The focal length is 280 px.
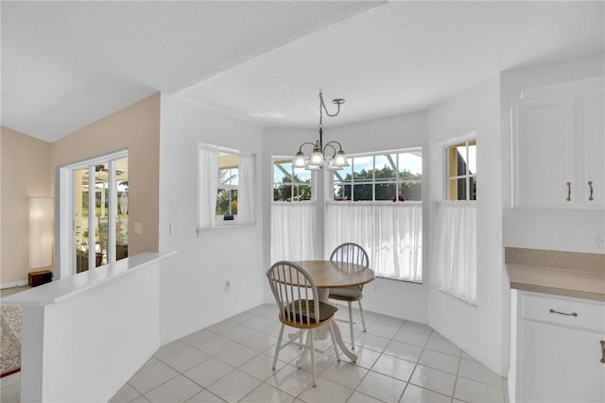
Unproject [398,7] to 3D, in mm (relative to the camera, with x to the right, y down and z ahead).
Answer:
(546, -1107, 1619)

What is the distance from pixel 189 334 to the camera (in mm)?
3111

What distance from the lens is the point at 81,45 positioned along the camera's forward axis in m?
2.03

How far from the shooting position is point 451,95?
2.93 metres

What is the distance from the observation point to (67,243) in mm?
4656

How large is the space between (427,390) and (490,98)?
2480 mm

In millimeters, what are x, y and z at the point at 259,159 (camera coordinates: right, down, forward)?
(-620, -599, 4102)

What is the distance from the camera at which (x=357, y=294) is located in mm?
2943

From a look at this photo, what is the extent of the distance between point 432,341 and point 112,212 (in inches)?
153

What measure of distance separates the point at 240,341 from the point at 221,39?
2775 millimetres

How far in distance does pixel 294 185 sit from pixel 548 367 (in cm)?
327

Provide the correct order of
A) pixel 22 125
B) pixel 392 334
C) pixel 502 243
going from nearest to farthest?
pixel 502 243, pixel 392 334, pixel 22 125

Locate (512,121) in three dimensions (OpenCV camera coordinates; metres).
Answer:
(1.56, -0.59, 2.11)

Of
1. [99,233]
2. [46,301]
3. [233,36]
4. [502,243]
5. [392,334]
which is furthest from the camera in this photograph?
[99,233]

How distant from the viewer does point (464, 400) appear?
6.73ft

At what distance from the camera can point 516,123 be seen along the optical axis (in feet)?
6.86

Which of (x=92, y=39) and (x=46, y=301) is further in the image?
(x=92, y=39)

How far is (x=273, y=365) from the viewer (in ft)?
8.14

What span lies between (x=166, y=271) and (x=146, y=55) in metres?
2.00

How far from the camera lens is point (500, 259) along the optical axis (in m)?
2.42

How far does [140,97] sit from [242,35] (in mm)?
1667

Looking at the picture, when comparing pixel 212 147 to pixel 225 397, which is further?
pixel 212 147
